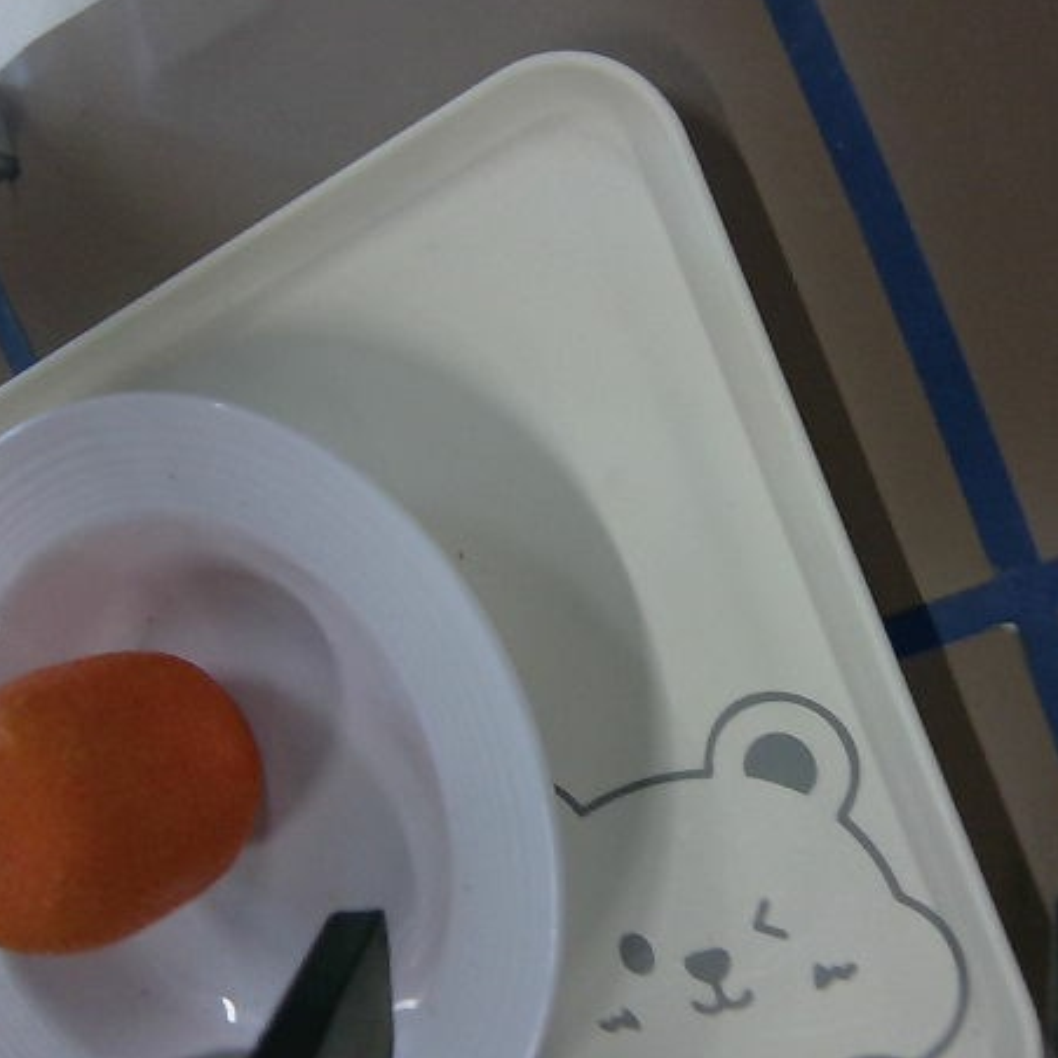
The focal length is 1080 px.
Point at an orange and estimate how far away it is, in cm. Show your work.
Pixel: (90, 794)
Edges: (25, 676), (147, 922)
Apparent span = √((147 - 25)² + (922 - 676)²) = 275 px
Actual span ≈ 6.6 cm
Depth = focal length · actual span / apparent span = 1080 · 6.6 / 275 = 25.9 cm
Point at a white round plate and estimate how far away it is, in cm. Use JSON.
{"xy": [177, 524], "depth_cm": 27.2}
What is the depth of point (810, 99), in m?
0.23
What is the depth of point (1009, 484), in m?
0.23
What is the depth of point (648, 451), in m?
0.25
